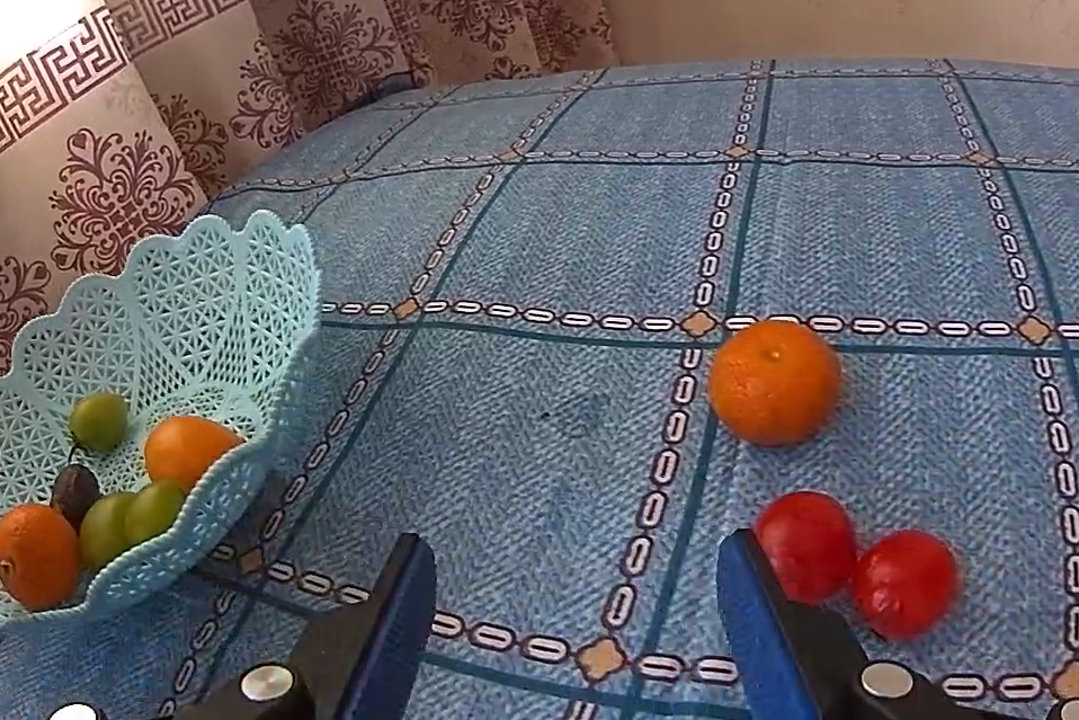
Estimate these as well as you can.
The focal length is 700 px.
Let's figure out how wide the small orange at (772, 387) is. 39 millimeters
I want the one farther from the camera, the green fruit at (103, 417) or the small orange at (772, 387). the green fruit
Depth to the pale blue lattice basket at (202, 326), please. 304 millimeters
